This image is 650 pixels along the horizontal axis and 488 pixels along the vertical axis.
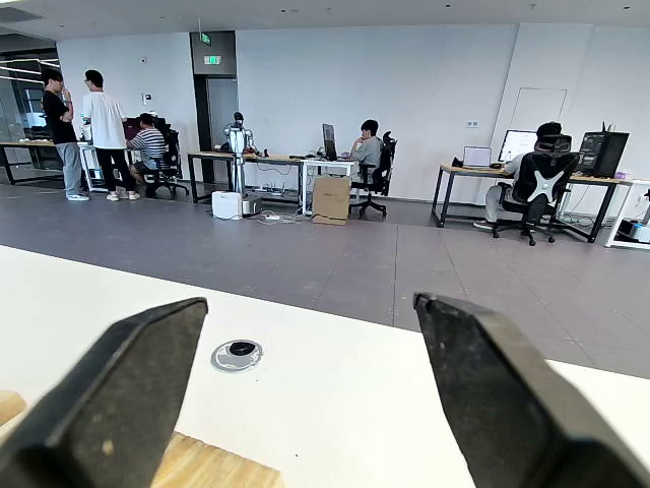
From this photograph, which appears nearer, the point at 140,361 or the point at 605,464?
the point at 605,464

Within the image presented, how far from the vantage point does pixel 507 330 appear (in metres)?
0.066

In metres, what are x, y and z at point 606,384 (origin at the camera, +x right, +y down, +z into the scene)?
(0.292, 0.113, 0.310)

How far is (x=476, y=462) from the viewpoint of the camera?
0.224ft

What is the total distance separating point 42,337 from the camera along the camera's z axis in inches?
13.82

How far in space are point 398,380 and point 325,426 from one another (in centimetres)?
9.0

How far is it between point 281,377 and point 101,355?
0.859ft

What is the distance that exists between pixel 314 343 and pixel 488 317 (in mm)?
295

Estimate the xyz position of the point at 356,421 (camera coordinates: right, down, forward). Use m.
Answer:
(0.033, 0.128, 0.265)

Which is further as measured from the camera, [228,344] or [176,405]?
[228,344]

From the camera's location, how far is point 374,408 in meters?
0.278

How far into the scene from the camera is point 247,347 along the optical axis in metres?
0.344

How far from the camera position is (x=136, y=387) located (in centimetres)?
6.3

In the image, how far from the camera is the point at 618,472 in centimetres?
4.2

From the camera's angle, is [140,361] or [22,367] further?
[22,367]

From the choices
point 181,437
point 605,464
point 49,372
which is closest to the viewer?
point 605,464

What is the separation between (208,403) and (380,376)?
165 millimetres

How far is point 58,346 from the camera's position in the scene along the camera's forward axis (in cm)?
33.8

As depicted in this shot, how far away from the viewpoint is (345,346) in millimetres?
351

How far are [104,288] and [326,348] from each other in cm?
34.6

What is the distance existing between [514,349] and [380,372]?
270 mm

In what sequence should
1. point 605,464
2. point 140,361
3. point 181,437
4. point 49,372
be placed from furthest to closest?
point 49,372, point 181,437, point 140,361, point 605,464

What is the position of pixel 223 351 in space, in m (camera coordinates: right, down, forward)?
(-0.104, 0.086, 0.338)
